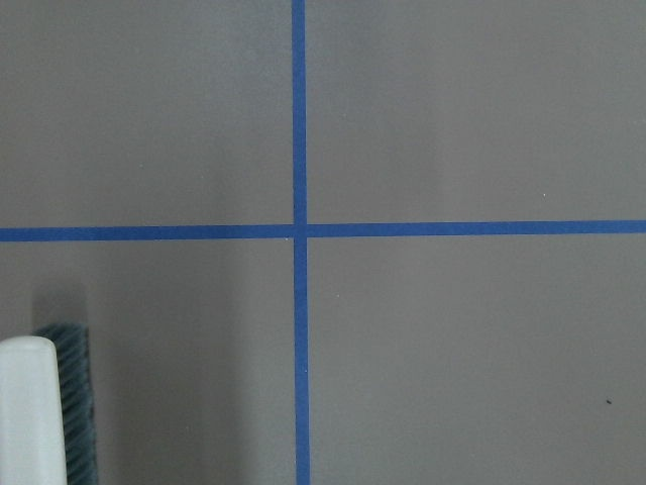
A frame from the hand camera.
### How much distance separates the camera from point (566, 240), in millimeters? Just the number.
350

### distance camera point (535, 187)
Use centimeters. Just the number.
35.0

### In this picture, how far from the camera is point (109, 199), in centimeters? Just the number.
33.6

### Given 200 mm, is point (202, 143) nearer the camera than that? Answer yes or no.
no

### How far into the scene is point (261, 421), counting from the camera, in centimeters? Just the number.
33.9

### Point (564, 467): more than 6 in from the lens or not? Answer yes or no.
yes

